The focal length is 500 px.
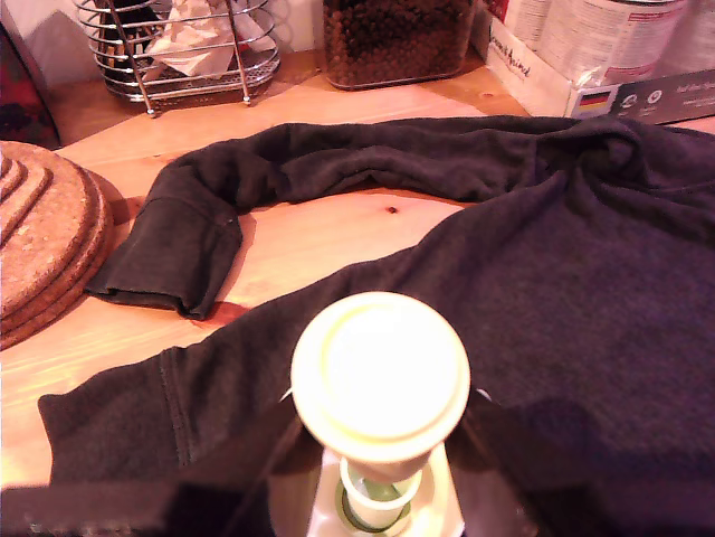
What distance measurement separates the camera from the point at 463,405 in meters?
0.097

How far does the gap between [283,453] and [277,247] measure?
0.282 metres

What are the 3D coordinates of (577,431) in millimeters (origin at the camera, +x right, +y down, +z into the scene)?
(118, 86, 276)

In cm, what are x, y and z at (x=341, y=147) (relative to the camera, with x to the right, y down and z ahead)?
(-1.6, -10.1, 40.3)

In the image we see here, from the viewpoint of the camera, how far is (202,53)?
43.0 cm

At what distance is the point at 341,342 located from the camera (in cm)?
10.0

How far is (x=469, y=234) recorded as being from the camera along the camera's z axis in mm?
343

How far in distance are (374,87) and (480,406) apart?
450mm

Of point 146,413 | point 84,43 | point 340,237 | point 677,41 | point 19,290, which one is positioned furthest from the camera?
point 84,43

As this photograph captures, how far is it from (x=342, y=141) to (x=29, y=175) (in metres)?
0.224

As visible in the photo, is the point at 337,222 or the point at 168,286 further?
the point at 337,222

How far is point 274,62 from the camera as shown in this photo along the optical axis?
18.82 inches

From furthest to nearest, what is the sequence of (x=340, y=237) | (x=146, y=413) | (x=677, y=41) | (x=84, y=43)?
(x=84, y=43)
(x=677, y=41)
(x=340, y=237)
(x=146, y=413)

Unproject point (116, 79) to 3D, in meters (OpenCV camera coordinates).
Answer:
(-0.214, -0.169, 0.445)

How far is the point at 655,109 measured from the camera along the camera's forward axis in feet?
1.466

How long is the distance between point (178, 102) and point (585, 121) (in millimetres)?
350

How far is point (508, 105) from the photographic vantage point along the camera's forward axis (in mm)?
481

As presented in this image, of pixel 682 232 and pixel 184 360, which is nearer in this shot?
pixel 184 360

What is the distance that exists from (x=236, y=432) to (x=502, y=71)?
1.379 feet

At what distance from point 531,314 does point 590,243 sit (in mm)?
84

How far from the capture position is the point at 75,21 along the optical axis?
18.08 inches

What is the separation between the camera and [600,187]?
15.24 inches
